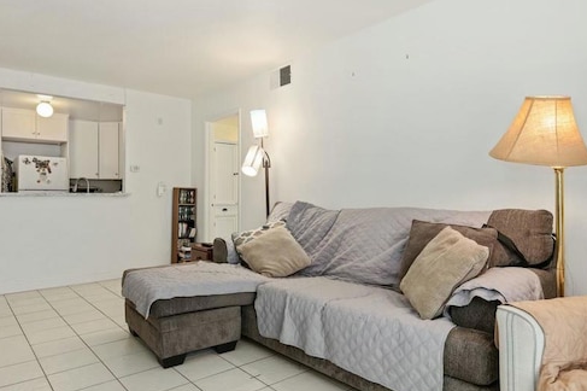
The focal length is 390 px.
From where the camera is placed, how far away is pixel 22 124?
561cm

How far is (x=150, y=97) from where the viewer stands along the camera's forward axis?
532 cm

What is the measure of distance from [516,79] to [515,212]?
33.3 inches

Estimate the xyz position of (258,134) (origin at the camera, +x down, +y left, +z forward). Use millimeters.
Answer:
(-629, 366, 4048)

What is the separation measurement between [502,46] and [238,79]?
9.63 ft

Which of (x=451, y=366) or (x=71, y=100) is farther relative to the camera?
(x=71, y=100)

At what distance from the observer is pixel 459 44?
2.74 m

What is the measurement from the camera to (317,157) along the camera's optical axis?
3.74 meters

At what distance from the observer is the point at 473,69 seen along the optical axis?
2661 millimetres

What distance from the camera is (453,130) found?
2757 mm

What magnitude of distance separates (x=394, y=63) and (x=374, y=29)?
38cm

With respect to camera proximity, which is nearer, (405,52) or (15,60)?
(405,52)

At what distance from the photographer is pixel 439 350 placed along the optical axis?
170 cm

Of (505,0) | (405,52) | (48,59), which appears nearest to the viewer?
(505,0)

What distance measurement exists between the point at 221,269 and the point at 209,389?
3.06ft

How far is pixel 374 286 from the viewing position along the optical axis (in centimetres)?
260

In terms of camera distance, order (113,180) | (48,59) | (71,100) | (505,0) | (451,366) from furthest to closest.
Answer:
1. (113,180)
2. (71,100)
3. (48,59)
4. (505,0)
5. (451,366)

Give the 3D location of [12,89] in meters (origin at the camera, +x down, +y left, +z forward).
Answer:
(-1.19, 3.17, 4.28)

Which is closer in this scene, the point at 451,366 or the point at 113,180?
the point at 451,366

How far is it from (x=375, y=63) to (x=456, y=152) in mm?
1032

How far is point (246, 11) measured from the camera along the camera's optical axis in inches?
117

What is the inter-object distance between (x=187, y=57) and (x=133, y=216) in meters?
2.38

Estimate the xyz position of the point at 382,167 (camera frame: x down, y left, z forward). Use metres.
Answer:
(-0.23, -0.71, 3.19)
